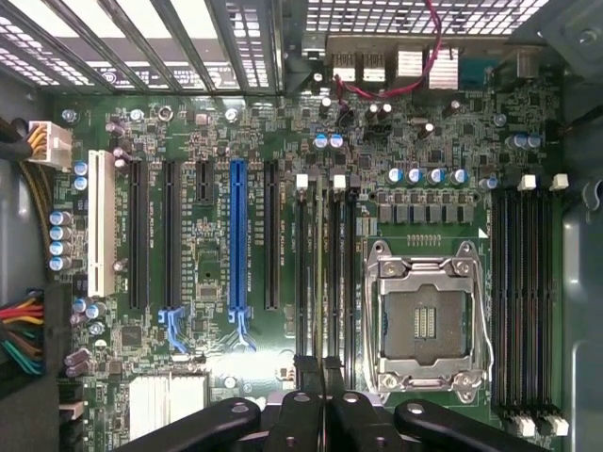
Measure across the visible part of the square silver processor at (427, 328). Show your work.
Real size ≈ 8.2 cm
Edges: (427, 389), (429, 257)
Size in the image = √((429 - 427)² + (389 - 257)²) = 132 px
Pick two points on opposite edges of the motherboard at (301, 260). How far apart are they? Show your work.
Real size ≈ 31.4 cm
Edges: (51, 262), (560, 258)
Size in the image = √((560 - 51)² + (262 - 258)²) = 509 px
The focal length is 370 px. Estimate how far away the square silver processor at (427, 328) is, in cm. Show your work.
Depth = focal length × real size / size in the image = 370 × 8.2 / 132 = 23.0 cm
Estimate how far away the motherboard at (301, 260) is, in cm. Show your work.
Depth = focal length × real size / size in the image = 370 × 31.4 / 509 = 22.8 cm
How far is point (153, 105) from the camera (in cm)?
23.0
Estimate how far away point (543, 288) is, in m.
0.23
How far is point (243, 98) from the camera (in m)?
0.23
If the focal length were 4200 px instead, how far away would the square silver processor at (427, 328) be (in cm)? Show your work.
Depth = focal length × real size / size in the image = 4200 × 8.2 / 132 = 260.9 cm
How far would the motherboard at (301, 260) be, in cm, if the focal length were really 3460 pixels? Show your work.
Depth = focal length × real size / size in the image = 3460 × 31.4 / 509 = 213.4 cm
